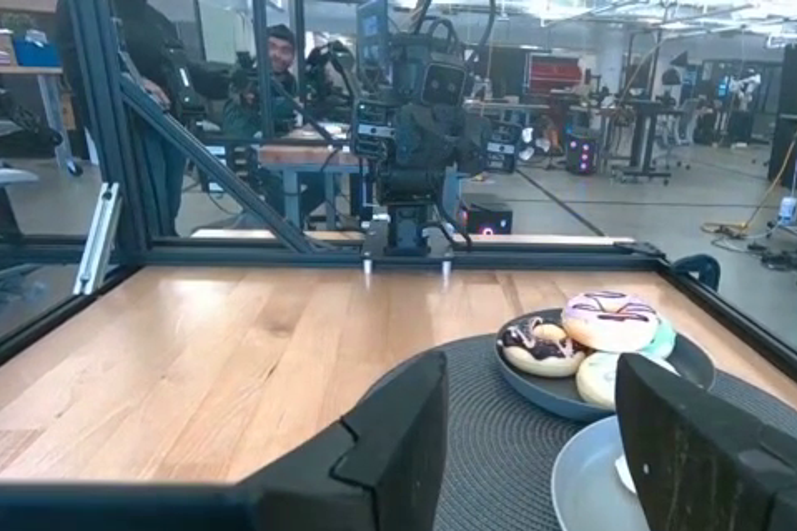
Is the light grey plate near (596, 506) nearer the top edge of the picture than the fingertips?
No.

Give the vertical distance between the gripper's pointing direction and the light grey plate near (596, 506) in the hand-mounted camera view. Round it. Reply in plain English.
I'd say 18 centimetres down.

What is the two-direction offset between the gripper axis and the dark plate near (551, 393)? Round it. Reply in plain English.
Go 5 centimetres right and 16 centimetres down.

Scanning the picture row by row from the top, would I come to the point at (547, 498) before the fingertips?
No.

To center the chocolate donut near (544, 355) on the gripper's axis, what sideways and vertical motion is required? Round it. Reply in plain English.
Shift 5 centimetres right and 15 centimetres down.

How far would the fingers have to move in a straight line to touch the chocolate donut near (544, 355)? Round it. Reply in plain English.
Close to 36 centimetres.

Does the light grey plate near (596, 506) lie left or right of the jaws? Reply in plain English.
Should be right.

